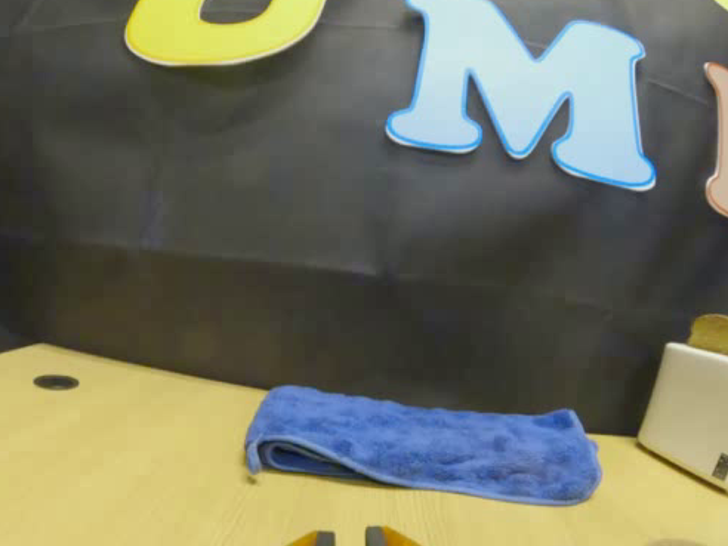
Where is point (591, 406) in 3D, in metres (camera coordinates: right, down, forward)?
(0.333, 0.209, 0.598)

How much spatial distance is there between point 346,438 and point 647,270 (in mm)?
507

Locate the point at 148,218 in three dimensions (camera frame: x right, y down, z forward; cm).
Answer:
(-29.5, -9.3, 59.8)

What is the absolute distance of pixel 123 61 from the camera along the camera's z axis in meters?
0.576

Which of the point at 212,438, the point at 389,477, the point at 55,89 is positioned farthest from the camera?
the point at 55,89

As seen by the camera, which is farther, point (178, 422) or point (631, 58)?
point (631, 58)

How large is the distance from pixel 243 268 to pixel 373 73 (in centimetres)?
36.6

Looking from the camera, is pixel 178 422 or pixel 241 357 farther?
pixel 241 357

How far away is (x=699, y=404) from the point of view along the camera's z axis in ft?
1.499

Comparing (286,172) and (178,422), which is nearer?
(178,422)

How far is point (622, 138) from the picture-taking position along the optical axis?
0.593 metres

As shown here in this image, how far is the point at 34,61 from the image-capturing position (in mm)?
551

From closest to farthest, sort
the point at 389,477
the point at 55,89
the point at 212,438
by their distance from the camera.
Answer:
1. the point at 389,477
2. the point at 212,438
3. the point at 55,89

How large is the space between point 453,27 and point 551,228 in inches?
15.06

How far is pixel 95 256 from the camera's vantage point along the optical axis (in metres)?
0.594

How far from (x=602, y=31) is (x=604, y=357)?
1.966ft

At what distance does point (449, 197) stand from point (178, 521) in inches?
20.52

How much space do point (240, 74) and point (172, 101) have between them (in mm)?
106

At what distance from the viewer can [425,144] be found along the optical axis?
0.612 metres

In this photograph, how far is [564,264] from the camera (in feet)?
1.972

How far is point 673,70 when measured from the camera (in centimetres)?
60.7

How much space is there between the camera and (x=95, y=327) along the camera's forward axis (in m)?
0.611

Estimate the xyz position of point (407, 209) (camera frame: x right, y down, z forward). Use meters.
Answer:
(0.057, -0.095, 0.608)
